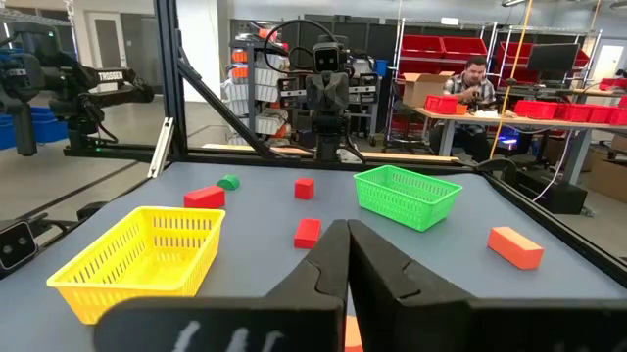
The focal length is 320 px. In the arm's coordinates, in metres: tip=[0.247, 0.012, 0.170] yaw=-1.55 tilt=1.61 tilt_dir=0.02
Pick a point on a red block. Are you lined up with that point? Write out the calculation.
Red block: at (208, 198)
Going straight down, the gripper lands: below the picture
Gap right in the picture ≈ -0.176 m
Gap up in the picture ≈ 0.367 m
Picture right, in the arm's axes = (cos(yaw), sin(yaw)) = (cos(-1.55), sin(-1.55)) = (0.021, -1.000)
Picture up, in the arm's axes = (-sin(yaw), cos(yaw)) = (1.000, 0.021)
Move = gap right × picture right + gap up × picture up = -0.176 × (0.021, -1.000) + 0.367 × (1.000, 0.021) = (0.363, 0.184) m
Target = tip + move = (0.247, 0.012) + (0.363, 0.184) = (0.610, 0.196) m
Length of the move = √(0.363² + 0.184²) = 0.407 m
Lined up (within 0.02 m)? 0.407 ≥ 0.02, so no
